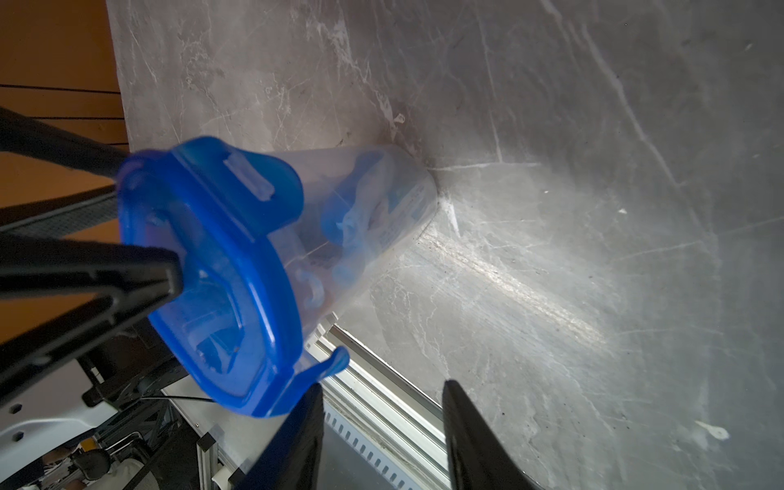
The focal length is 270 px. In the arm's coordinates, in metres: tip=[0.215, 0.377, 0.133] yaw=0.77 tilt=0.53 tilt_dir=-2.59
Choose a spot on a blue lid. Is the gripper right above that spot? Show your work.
Blue lid: pixel (208, 196)
Going straight down, the gripper lands at: (470, 262)
Gap right in the image ≈ -0.036 m
Gap up in the image ≈ 0.065 m
Image right, in the arm's axes = (cos(yaw), sin(yaw)) = (cos(0.77), sin(0.77)) = (0.718, 0.696)
Image up, in the arm's axes = (-sin(yaw), cos(yaw)) = (-0.696, 0.718)
Move = gap right × image right + gap up × image up = -0.036 × (0.718, 0.696) + 0.065 × (-0.696, 0.718) = (-0.071, 0.022) m
Target = tip + move = (0.215, 0.377) + (-0.071, 0.022) = (0.144, 0.399) m
Distance to move = √((-0.071)² + 0.022²) = 0.074 m
Lined up (within 0.02 m)? 0.074 ≥ 0.02, so no
